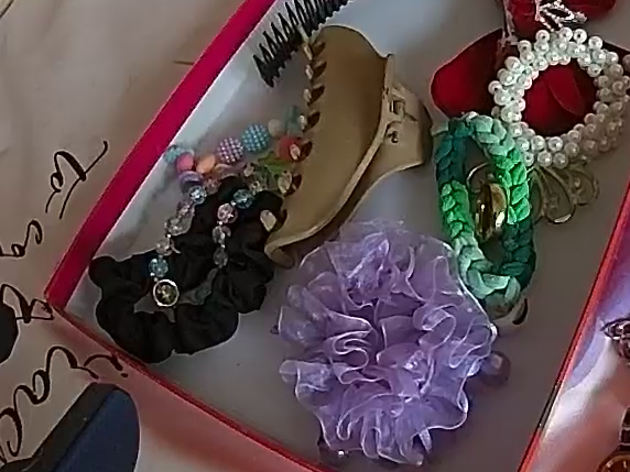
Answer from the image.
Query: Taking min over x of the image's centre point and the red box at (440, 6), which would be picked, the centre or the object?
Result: The centre
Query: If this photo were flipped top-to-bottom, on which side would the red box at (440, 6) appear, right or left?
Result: Right
